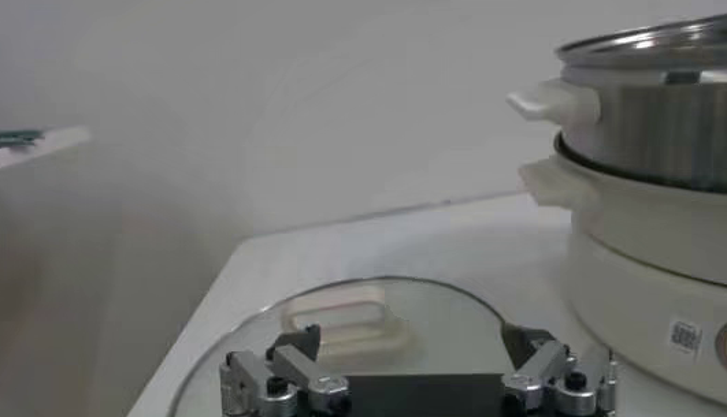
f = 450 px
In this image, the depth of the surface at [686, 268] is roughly 10 in.
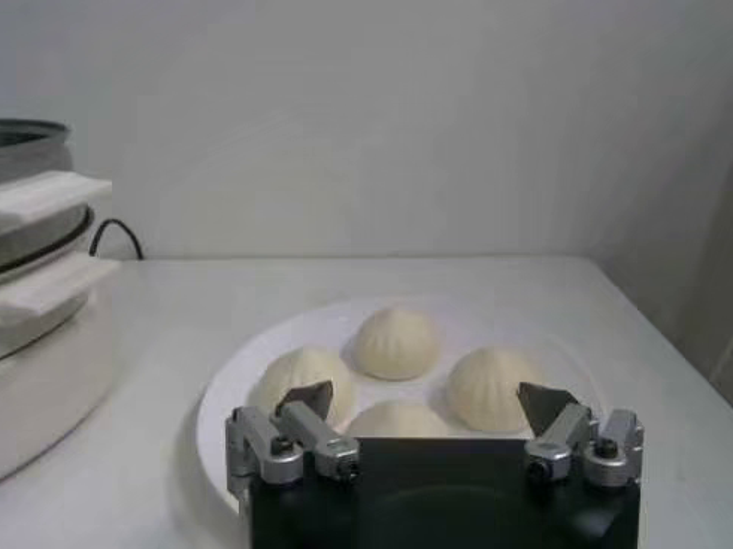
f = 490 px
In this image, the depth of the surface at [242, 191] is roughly 27 in.
